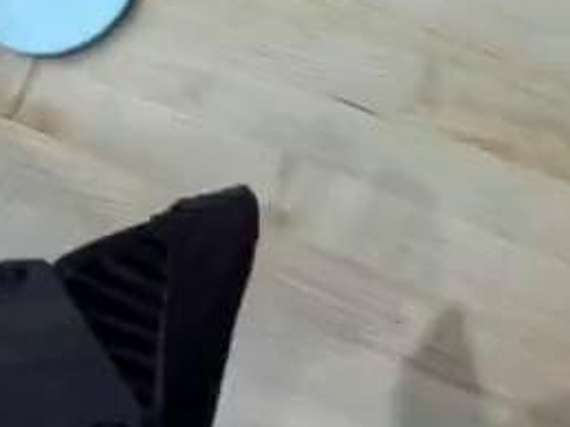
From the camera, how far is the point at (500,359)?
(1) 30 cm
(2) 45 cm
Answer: (2) 45 cm
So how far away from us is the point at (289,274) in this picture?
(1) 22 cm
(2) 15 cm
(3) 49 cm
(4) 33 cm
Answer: (3) 49 cm
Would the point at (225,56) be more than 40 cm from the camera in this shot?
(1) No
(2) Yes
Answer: (2) Yes
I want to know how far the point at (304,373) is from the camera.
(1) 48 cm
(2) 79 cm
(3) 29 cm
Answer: (1) 48 cm
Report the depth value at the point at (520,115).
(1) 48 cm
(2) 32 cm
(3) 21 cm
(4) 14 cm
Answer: (1) 48 cm
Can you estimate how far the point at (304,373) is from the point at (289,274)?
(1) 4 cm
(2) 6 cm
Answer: (2) 6 cm
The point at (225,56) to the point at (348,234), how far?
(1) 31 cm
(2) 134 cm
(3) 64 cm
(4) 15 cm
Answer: (4) 15 cm
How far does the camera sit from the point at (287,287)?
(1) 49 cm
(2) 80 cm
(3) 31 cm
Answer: (1) 49 cm
